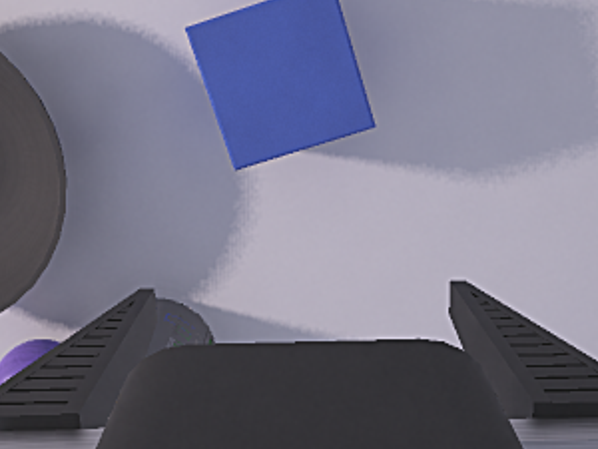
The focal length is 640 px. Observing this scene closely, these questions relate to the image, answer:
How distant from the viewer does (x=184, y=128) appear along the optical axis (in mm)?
329

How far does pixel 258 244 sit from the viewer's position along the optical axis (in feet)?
1.144

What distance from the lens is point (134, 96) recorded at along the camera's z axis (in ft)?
1.065

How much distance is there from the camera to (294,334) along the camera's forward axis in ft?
1.198

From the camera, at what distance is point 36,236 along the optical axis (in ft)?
1.068

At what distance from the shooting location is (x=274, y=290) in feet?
1.171
